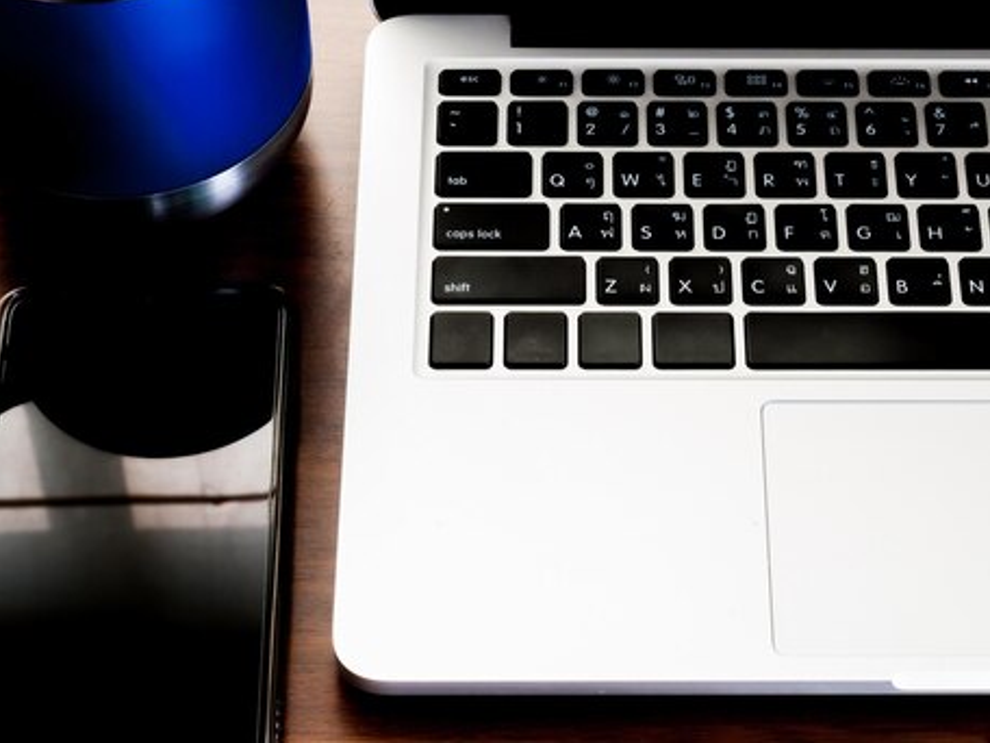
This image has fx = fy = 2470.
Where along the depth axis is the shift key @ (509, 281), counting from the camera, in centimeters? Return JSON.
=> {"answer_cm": 64.7}
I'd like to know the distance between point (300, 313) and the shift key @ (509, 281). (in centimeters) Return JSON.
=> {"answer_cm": 6.3}
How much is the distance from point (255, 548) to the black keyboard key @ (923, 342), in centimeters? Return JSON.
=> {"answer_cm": 18.1}
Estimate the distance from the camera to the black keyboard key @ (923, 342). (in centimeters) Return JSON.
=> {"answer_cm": 64.8}
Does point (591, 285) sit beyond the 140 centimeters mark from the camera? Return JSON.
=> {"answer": false}
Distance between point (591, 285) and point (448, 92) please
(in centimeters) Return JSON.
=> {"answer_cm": 7.2}
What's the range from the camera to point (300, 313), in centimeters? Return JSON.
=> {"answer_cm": 67.0}
